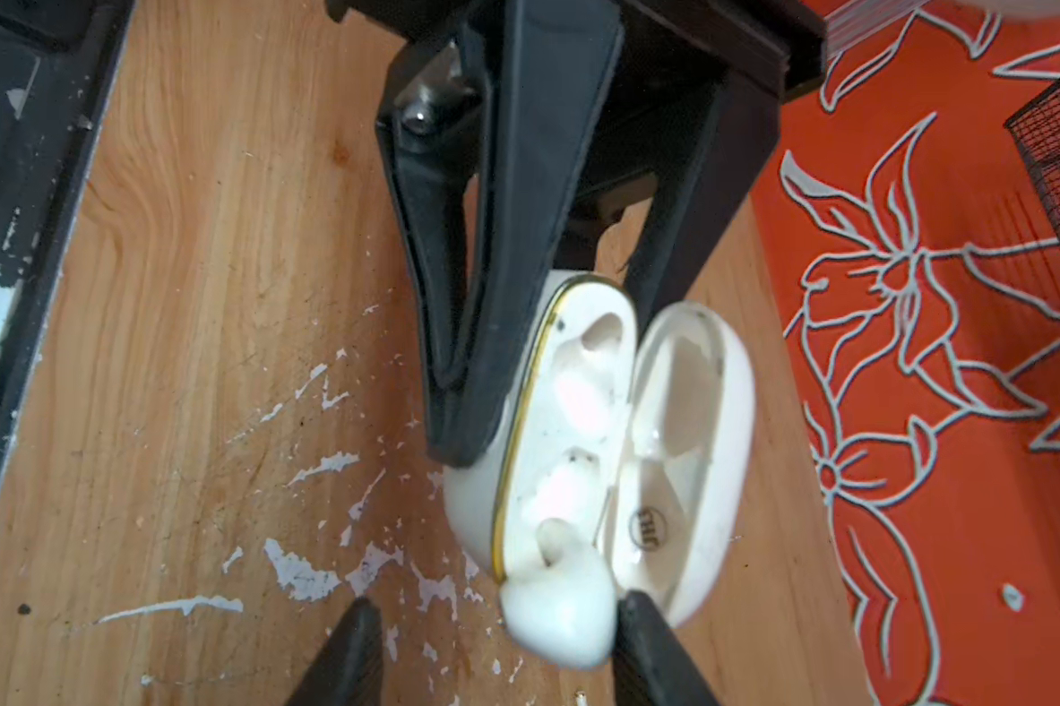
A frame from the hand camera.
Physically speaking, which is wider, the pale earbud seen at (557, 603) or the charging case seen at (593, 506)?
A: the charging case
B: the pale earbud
A
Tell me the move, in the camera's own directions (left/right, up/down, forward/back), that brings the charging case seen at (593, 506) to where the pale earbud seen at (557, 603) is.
left: 0.007 m, down: 0.009 m, back: 0.011 m
